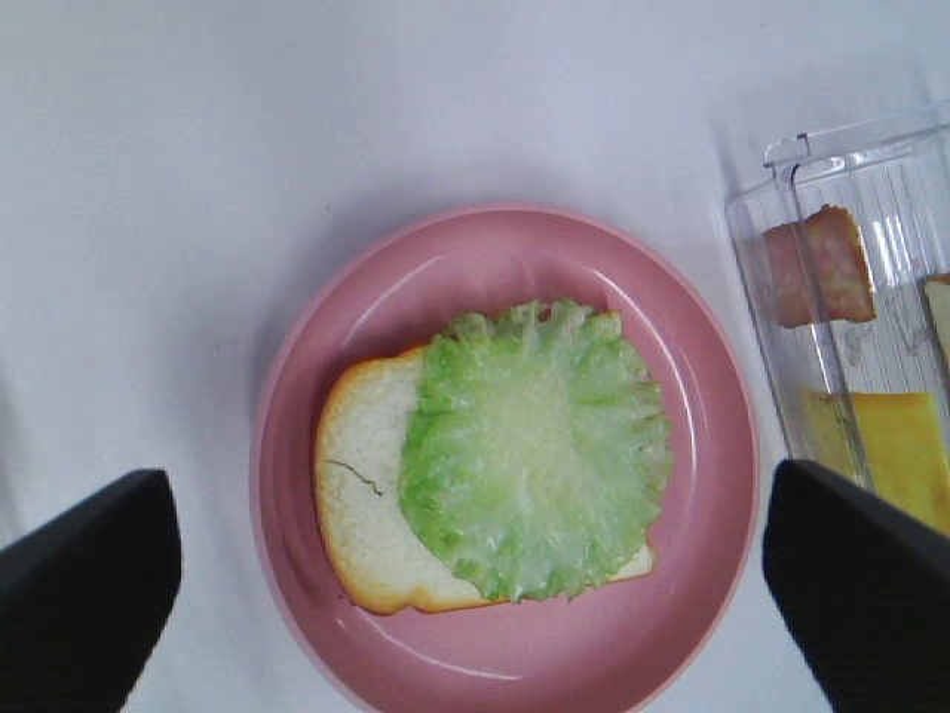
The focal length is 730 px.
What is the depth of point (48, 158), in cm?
26.7
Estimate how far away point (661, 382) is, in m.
0.323
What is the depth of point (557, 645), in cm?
30.7
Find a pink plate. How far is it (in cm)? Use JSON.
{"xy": [601, 652], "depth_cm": 31.0}
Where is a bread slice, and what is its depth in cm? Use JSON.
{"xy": [383, 565], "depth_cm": 27.2}
